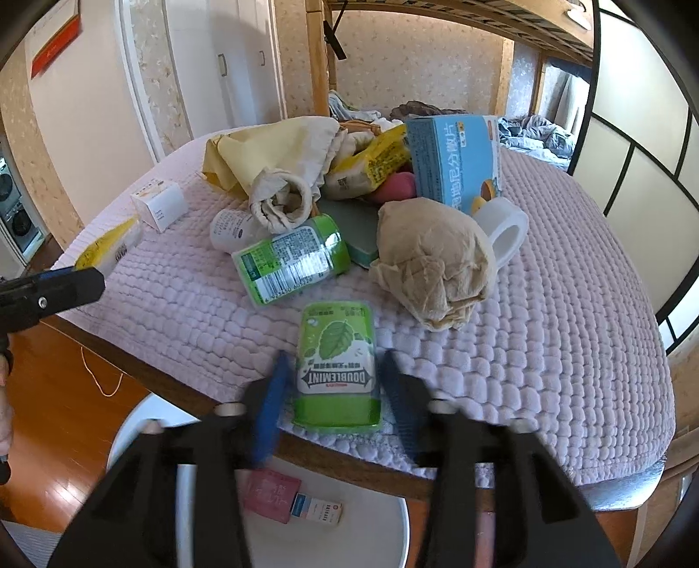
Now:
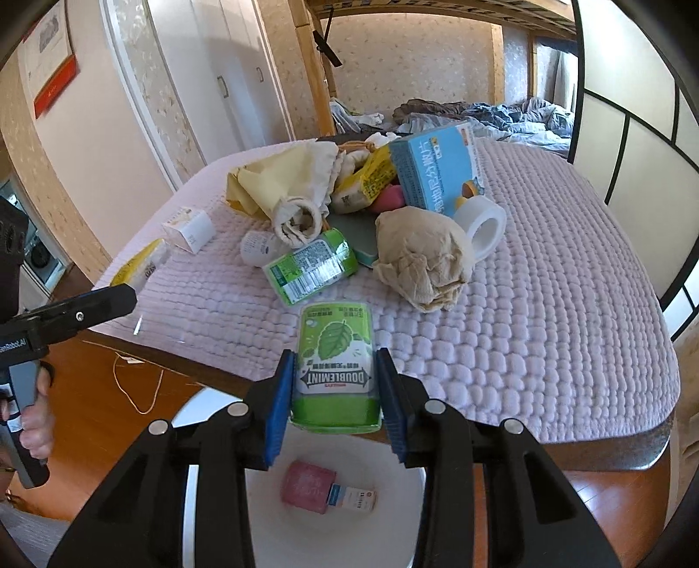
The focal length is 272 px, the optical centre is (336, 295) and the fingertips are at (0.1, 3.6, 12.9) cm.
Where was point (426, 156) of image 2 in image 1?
[450, 141]
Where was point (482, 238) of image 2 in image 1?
[500, 248]
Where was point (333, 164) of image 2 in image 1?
[331, 141]
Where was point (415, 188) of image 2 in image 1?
[432, 177]
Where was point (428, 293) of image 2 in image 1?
[441, 308]
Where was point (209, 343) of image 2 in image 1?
[162, 342]
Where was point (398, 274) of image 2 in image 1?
[404, 279]
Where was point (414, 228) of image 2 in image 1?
[431, 224]
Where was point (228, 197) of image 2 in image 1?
[204, 168]
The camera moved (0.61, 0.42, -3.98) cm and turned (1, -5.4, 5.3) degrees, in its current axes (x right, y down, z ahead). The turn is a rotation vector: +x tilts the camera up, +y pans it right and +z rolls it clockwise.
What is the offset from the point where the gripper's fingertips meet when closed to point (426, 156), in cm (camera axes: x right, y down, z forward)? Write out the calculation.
In image 1: (450, 141)
Lens distortion: too large to triangulate
Estimated depth ≈ 15.8 cm
Right of the camera ≈ 6.0 cm
Down from the camera ≈ -9.4 cm
Offset = (right, down, depth) − fingertips = (6.0, -9.4, 15.8) − (0.1, 3.6, 12.9) = (5.9, -13.0, 2.9) cm
Between the fingers? no
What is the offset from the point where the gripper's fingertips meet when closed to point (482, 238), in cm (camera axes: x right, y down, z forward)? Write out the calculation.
In image 1: (500, 248)
Lens distortion: large, but it has little effect on this depth
With the camera's turn undone = (500, 248) rotated by (-1, 5.4, -5.3) degrees = (531, 233)
Parallax in x = 531 − 482 = 49 px
Pixels from centre = 531 − 336 = 195 px
Depth = (focal length × move right − pixels from centre × move ahead) / parallax = (272 × 0.61 − 195 × (-3.98)) / 49 = (165.92 − (-776.1)) / 49 = 942.02 / 49 = 19.2 cm
Right of the camera ≈ 11.8 cm
Down from the camera ≈ -4.6 cm
Offset = (right, down, depth) − fingertips = (11.8, -4.6, 19.2) − (0.1, 3.6, 12.9) = (11.7, -8.2, 6.3) cm
Between the fingers? no
